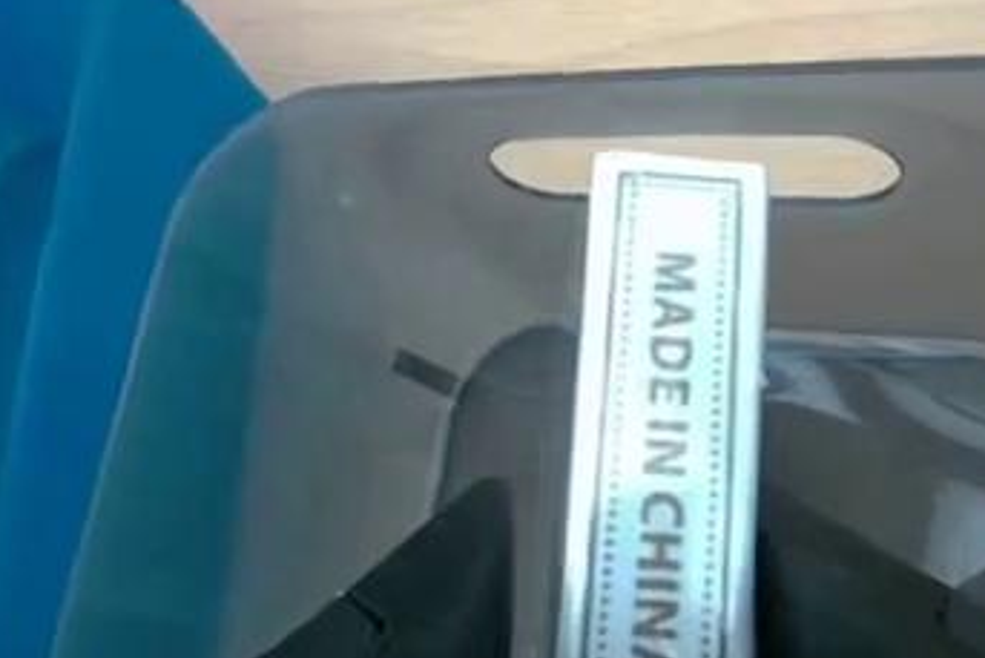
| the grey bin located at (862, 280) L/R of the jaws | right |
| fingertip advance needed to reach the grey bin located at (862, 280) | 4.8 cm |
